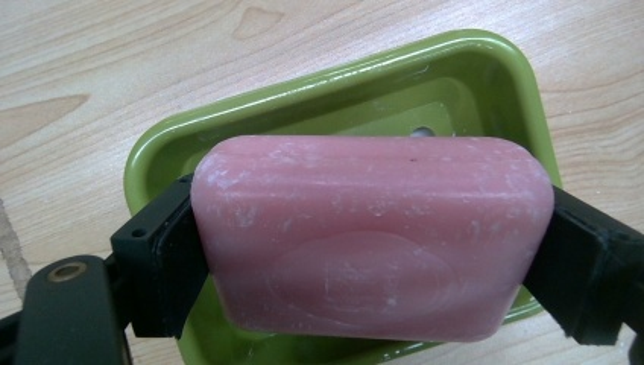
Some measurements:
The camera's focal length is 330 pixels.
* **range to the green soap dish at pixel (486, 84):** 0.11 metres
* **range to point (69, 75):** 0.13 metres
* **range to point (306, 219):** 0.07 metres
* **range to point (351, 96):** 0.11 metres
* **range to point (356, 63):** 0.10 metres
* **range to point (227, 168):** 0.07 metres
